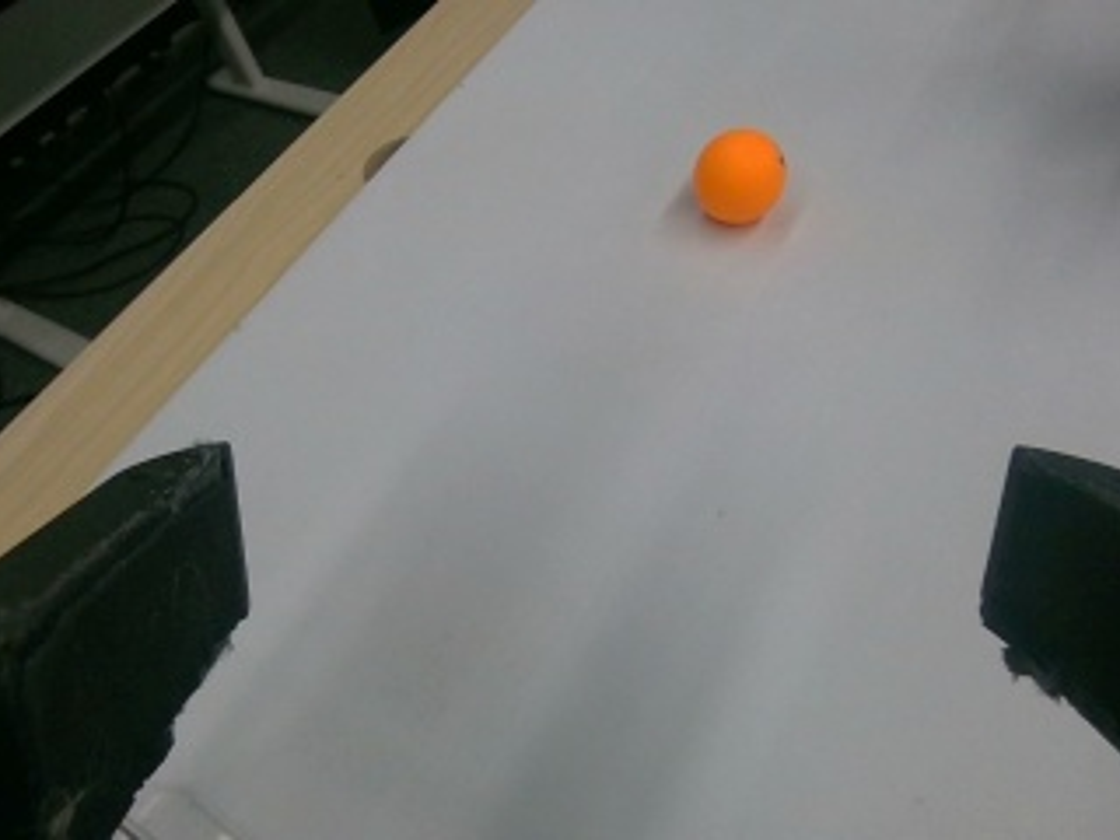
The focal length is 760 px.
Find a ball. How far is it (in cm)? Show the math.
Pixel: (740, 173)
Edge pixels: (740, 127), (740, 225)
Size in pixels = 225 − 127 = 98 px
Real size ≈ 4.2 cm
Distance from the camera = focal length × real size ÷ size in pixels = 760 × 4.2 ÷ 98 = 32.6 cm
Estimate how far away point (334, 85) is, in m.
1.72
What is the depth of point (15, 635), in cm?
5.4
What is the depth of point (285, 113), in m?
1.69
